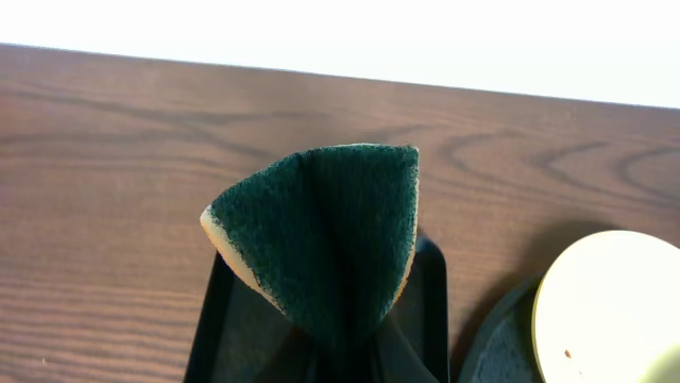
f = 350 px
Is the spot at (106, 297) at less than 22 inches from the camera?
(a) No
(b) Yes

(b)

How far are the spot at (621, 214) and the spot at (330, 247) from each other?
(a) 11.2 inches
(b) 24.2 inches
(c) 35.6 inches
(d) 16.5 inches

(d)

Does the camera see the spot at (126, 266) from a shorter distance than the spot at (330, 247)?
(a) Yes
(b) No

(b)

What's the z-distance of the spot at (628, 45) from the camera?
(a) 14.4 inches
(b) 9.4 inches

(a)

